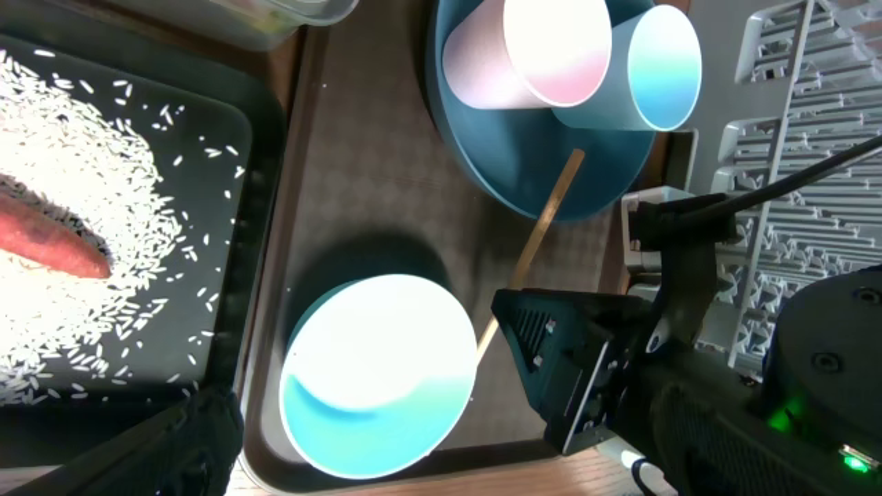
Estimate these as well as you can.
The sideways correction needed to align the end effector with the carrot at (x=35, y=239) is 6.8 inches to the left.
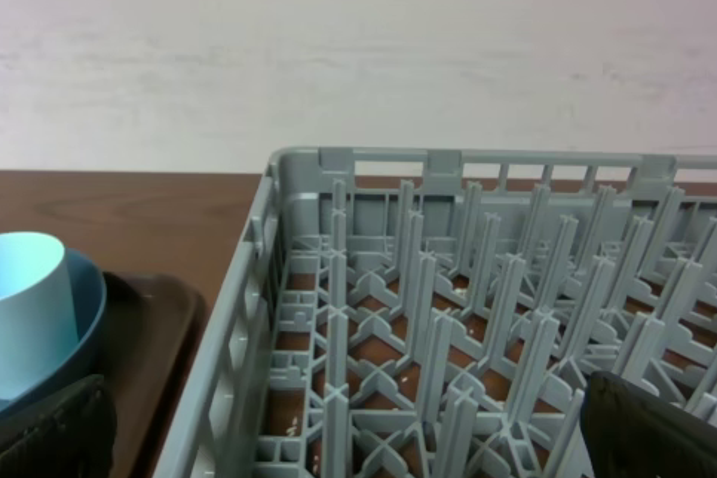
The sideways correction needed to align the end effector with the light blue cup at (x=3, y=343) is 7.3 inches to the left.
